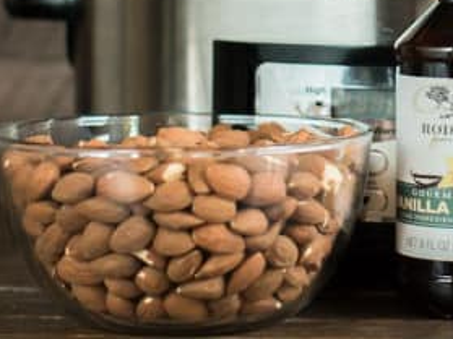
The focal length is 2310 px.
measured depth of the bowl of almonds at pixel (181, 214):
0.878 metres
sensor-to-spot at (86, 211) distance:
0.881 metres
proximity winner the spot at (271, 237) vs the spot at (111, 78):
the spot at (271, 237)
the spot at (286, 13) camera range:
0.992 metres
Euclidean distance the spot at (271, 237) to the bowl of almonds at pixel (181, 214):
0.038 metres
